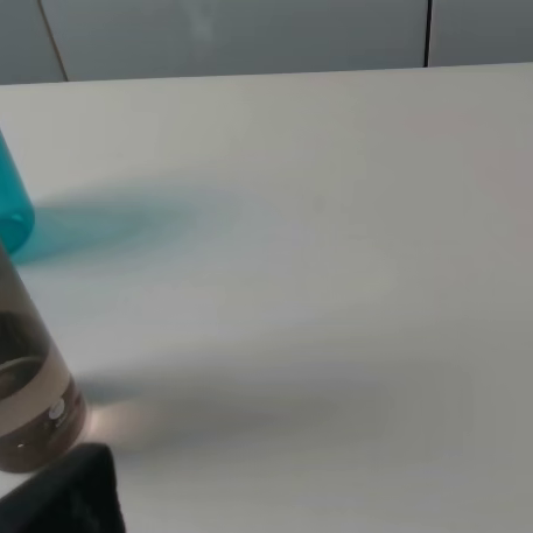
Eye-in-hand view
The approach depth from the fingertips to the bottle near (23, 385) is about 203 mm.
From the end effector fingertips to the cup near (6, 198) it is 448 mm.
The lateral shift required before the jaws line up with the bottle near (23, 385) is 161 mm to the left.
